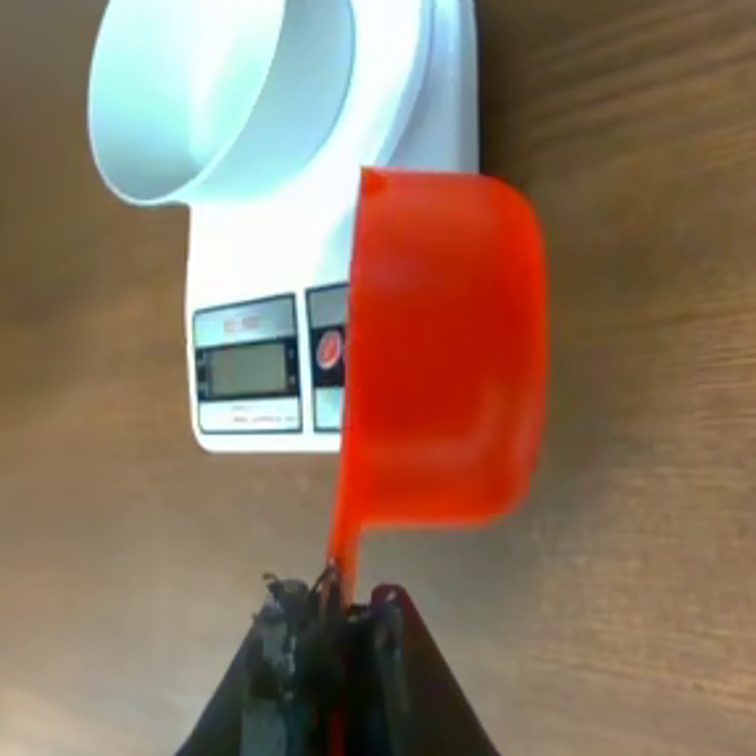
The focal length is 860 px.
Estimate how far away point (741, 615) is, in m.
0.231
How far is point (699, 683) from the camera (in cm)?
23.6
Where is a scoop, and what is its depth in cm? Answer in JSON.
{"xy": [441, 354], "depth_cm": 10.9}
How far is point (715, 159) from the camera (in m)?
0.253
